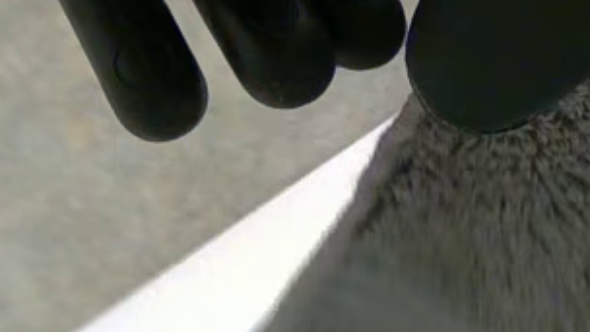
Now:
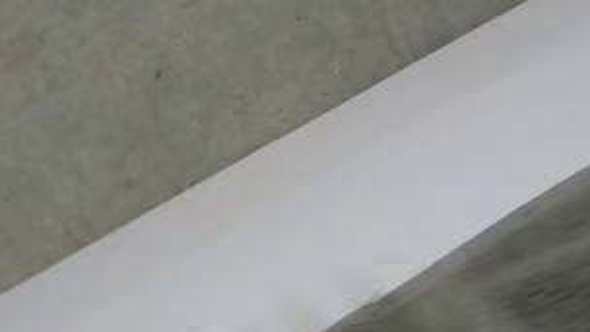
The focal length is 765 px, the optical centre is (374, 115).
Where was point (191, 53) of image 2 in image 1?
[239, 85]
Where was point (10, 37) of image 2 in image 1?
[68, 88]
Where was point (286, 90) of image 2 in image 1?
[333, 111]
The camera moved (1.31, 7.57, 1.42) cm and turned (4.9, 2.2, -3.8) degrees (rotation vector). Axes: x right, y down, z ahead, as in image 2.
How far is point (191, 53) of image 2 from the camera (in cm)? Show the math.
In image 1: (239, 85)
Lens distortion: small
Corrected for the turn = (239, 85) rotated by (-4.9, -2.2, 3.8) degrees = (209, 141)
Disparity in y = 141 − 53 = 88 px
Pixels from centre = 141 − 115 = 26 px
Depth = (focal length × move down − pixels from centre × move ahead) / disparity = (765 × 7.57 − 26 × 1.42) / 88 = (5791.05 − 36.92) / 88 = 5754.13 / 88 = 65.4 cm
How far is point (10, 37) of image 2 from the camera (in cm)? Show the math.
In image 1: (68, 88)
Lens distortion: small
Corrected for the turn = (68, 88) rotated by (-4.9, -2.2, 3.8) degrees = (34, 132)
Disparity in y = 132 − 37 = 95 px
Pixels from centre = 132 − 115 = 17 px
Depth = (focal length × move down − pixels from centre × move ahead) / disparity = (765 × 7.57 − 17 × 1.42) / 95 = (5791.05 − 24.14) / 95 = 5766.91 / 95 = 60.7 cm
